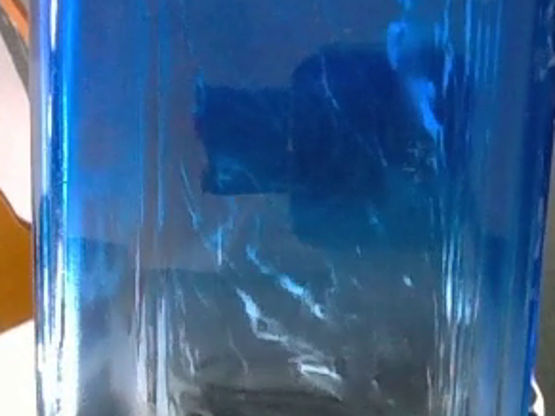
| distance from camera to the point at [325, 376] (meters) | 0.09 |
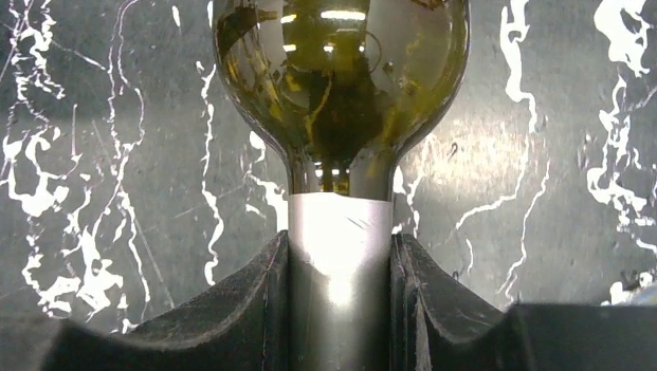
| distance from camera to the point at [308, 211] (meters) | 0.12 |
